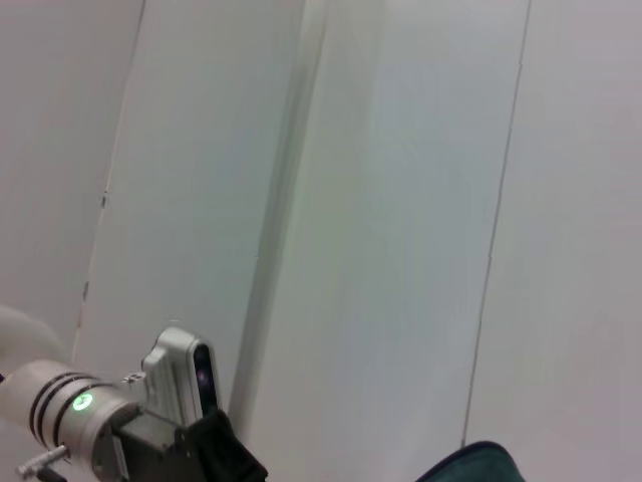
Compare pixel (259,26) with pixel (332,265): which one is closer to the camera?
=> It looks like pixel (332,265) is nearer.
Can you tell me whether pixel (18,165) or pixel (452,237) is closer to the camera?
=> That's pixel (452,237).
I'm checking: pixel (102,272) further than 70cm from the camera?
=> Yes
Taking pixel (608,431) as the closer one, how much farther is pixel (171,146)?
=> Approximately 94cm.
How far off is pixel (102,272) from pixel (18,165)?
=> Around 31cm.
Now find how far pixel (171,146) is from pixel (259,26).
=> 36cm
